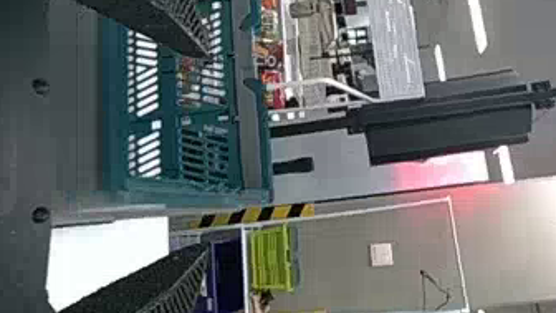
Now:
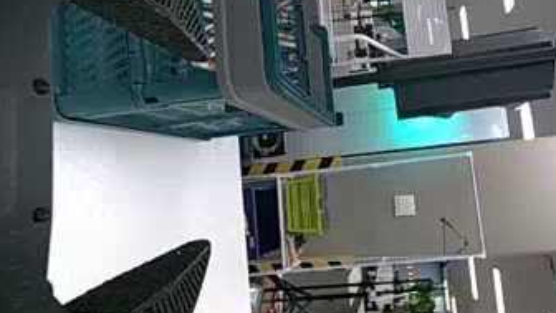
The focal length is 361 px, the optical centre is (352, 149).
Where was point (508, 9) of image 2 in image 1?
[481, 49]
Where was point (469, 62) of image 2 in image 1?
[441, 106]
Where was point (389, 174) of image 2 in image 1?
[365, 221]
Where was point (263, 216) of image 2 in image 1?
[226, 271]
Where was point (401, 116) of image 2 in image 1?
[373, 162]
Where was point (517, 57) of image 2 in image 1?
[492, 101]
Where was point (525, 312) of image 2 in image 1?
out of view
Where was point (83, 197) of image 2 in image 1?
out of view
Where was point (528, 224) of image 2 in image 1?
[512, 273]
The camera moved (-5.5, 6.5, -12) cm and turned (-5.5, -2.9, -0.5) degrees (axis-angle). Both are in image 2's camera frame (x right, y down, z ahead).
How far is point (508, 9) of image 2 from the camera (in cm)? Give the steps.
In image 1: (481, 49)
Lens distortion: small
Corrected for the turn = (481, 49) rotated by (5.5, 2.9, 0.5) degrees = (508, 9)
Disparity in x = 508 - 508 = 0 px, too small to triangulate
Depth by eye: about 435.3 cm
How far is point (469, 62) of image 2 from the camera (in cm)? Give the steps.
In image 1: (441, 106)
Lens distortion: small
Corrected for the turn = (441, 106) rotated by (5.5, 2.9, 0.5) degrees = (463, 70)
Disparity in y = 70 - 62 = 8 px, too small to triangulate
Depth by eye: about 154.9 cm
